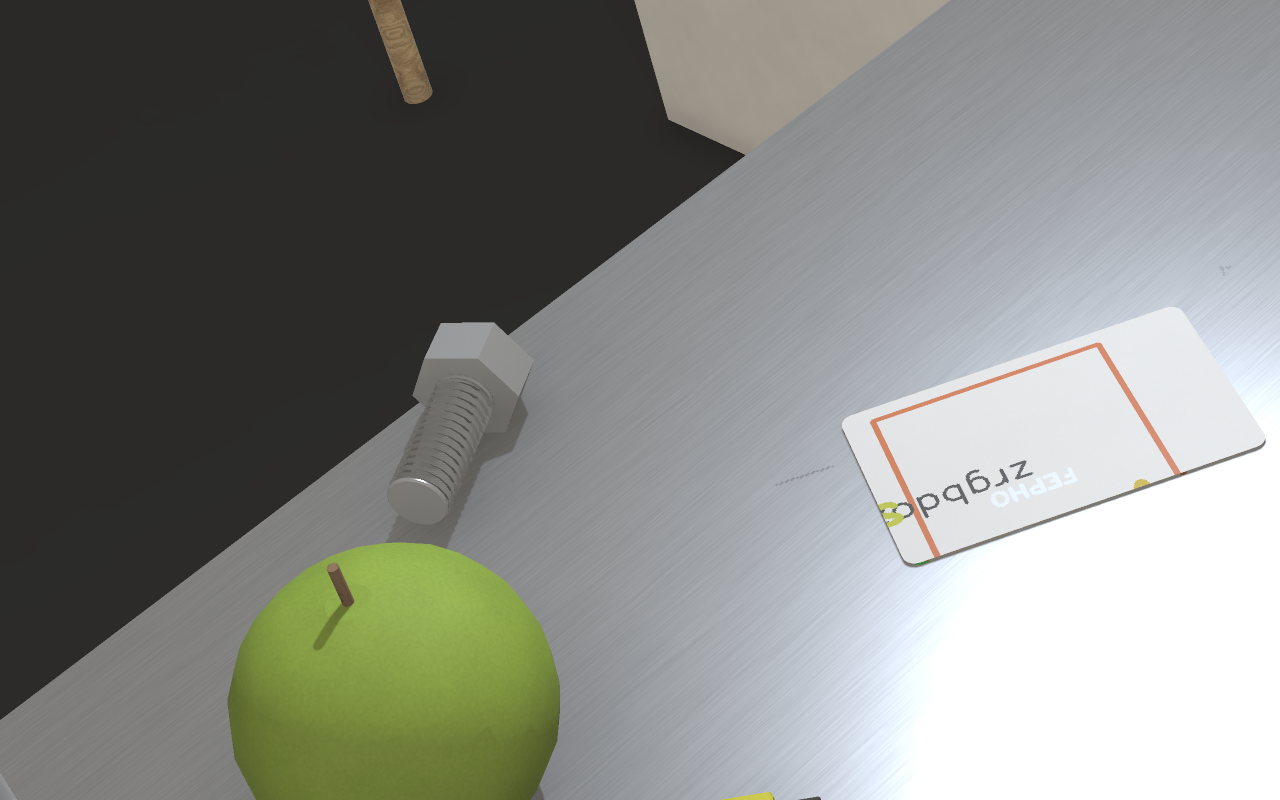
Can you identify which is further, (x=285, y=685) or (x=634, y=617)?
(x=634, y=617)

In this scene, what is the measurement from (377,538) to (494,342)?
0.056 metres

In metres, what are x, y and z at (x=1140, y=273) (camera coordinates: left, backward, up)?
(-0.122, -0.627, 0.031)

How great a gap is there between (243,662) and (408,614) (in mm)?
38

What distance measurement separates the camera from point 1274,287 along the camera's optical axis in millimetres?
612

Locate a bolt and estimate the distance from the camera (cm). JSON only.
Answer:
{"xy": [456, 414], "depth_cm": 62.0}

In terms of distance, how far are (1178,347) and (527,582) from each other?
0.162 meters

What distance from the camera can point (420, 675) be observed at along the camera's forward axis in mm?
502

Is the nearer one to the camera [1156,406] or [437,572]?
[437,572]

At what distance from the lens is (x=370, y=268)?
2.246 metres

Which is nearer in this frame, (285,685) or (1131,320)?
(285,685)

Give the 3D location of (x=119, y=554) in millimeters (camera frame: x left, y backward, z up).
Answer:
(414, -2041, -123)

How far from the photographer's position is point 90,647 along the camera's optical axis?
6.454ft

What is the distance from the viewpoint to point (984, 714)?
53.6 centimetres

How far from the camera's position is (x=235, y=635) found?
0.608 m

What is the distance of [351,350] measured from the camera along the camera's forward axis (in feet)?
7.105

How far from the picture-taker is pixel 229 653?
1.982ft

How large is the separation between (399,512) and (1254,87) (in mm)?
250
